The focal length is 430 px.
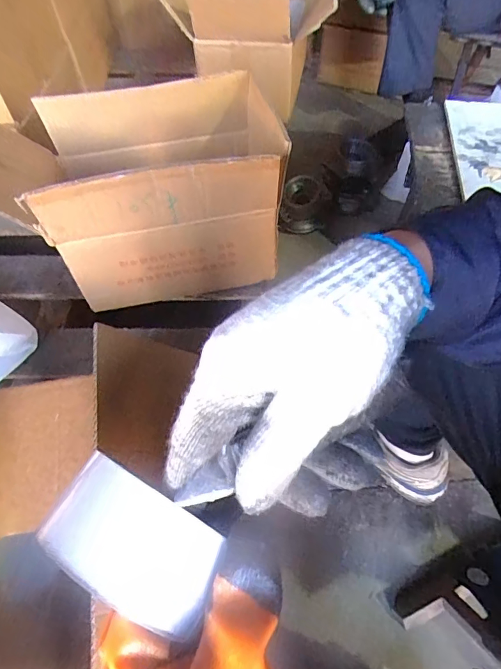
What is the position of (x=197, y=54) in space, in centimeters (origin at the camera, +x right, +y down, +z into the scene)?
(-12.0, -63.3, 97.4)

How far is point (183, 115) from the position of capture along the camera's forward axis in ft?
2.333

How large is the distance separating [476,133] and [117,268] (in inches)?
27.41

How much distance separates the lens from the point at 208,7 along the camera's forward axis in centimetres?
96.9

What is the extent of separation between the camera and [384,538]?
0.684 metres

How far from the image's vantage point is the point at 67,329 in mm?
717

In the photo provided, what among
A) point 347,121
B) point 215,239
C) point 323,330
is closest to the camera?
point 323,330

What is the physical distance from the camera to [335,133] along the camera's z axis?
1.458 metres

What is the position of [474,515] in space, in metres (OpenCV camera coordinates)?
(0.363, 0.293, 0.699)

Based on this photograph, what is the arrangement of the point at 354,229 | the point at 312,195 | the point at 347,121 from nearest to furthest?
the point at 312,195, the point at 354,229, the point at 347,121

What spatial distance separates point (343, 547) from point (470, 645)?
7.90 inches

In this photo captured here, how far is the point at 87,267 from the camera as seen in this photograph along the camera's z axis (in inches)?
25.27

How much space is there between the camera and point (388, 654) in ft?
1.974

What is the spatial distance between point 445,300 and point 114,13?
149.2 cm

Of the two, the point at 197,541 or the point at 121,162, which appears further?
the point at 121,162

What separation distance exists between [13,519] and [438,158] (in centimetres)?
83.8

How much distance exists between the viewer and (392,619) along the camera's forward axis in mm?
620

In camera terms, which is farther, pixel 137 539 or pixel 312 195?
pixel 312 195

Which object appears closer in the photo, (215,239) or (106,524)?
(106,524)

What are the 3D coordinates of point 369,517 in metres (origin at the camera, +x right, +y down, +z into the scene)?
(0.192, 0.296, 0.697)

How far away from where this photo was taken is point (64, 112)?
0.662 m

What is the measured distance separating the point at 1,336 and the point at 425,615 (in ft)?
2.423

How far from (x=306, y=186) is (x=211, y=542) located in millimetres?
958
